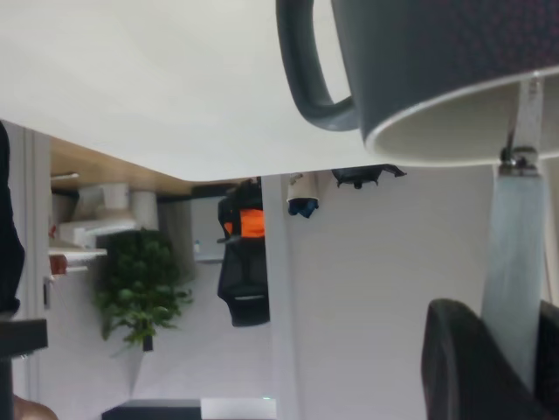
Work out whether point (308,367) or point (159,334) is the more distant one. Point (159,334).
